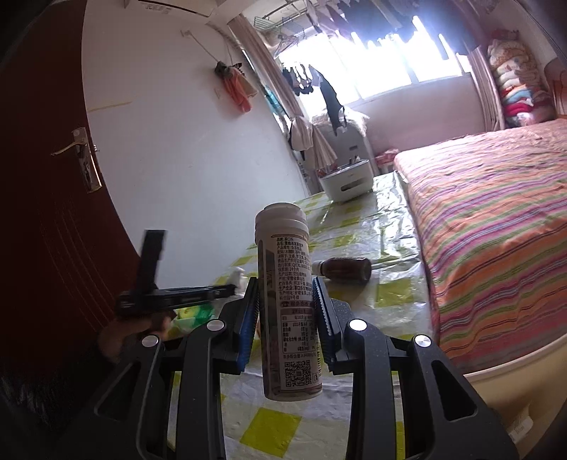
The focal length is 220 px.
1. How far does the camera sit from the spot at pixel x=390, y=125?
217.7 centimeters.
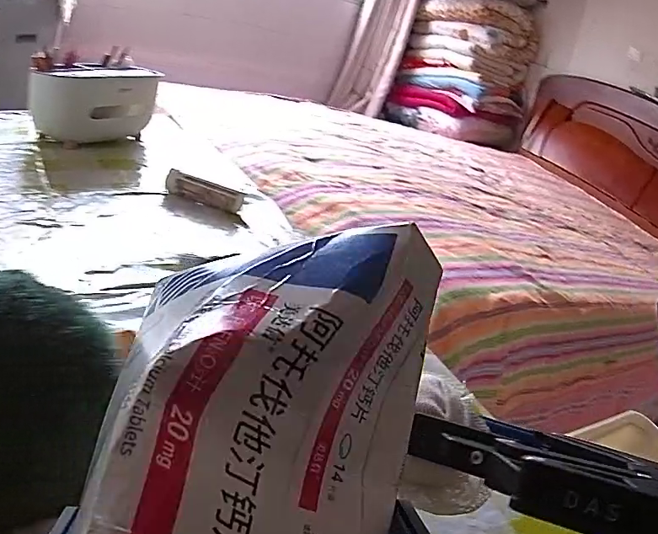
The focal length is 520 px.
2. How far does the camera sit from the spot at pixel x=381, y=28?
293.4 centimeters.
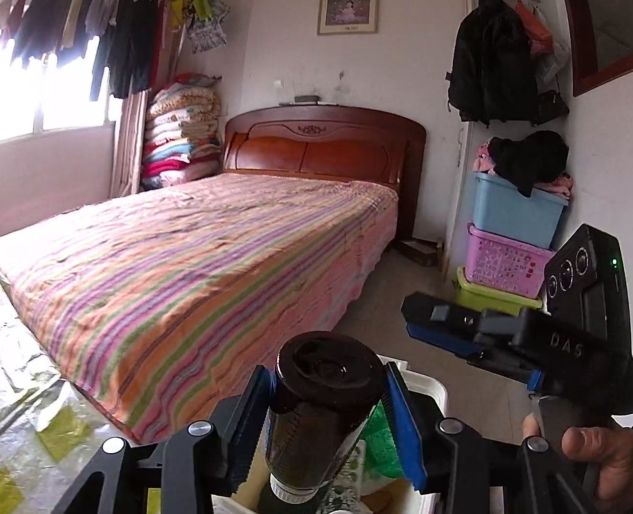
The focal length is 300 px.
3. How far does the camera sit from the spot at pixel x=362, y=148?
207.8 centimeters.
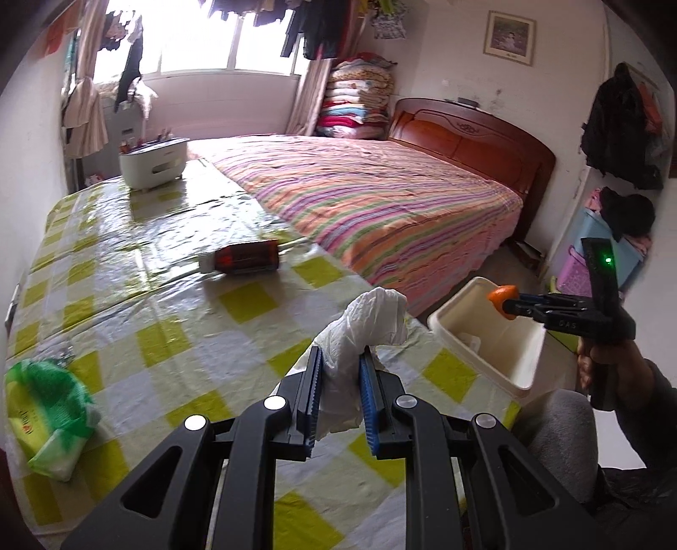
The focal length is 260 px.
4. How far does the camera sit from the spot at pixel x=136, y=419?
15.3 centimeters.
